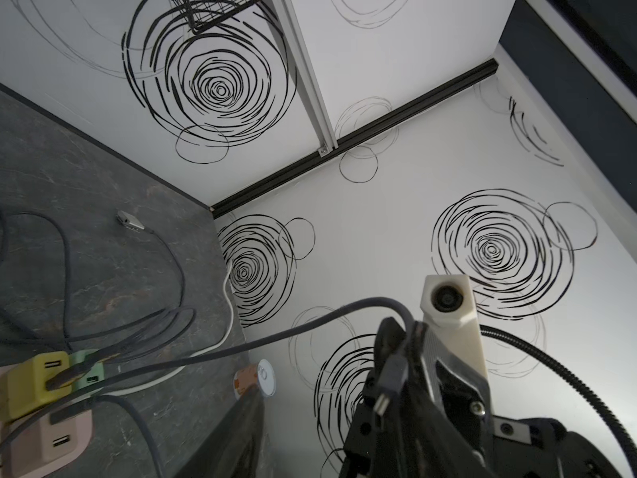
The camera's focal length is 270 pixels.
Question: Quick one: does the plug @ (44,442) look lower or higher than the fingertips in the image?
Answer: lower

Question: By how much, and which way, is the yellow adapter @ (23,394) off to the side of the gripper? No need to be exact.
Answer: 27 centimeters left

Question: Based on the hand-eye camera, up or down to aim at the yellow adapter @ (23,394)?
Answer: down

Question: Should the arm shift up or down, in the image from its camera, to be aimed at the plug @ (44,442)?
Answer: down

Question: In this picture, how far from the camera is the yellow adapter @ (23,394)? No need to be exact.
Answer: approximately 23 centimeters

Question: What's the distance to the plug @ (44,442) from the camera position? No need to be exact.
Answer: approximately 22 centimeters

